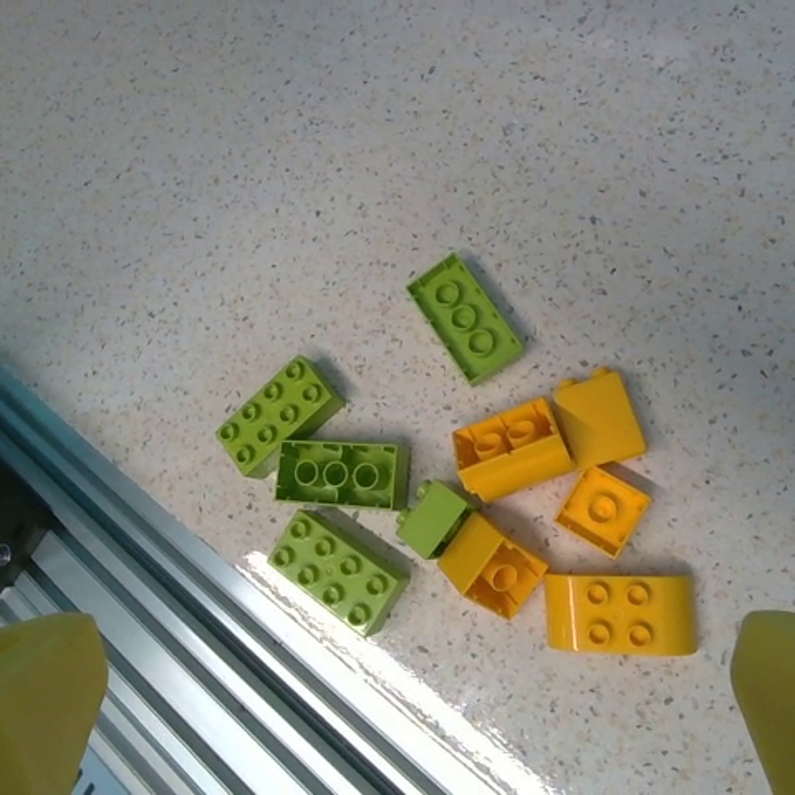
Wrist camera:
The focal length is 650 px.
Prompt: With the six-stud green brick at (343,575) as the fixed target, is the orange lego at (512,451) moved down or up in the image?
[A] down
[B] up
Response: A

Prompt: Pick right or left: which side of the orange lego at (512,451) is the six-stud green brick at (343,575) on in the image?
[A] right
[B] left
Response: B

Prompt: From this view, does the six-stud green brick at (343,575) appear wider than 0.8 inches?
[A] Yes
[B] No
Response: A

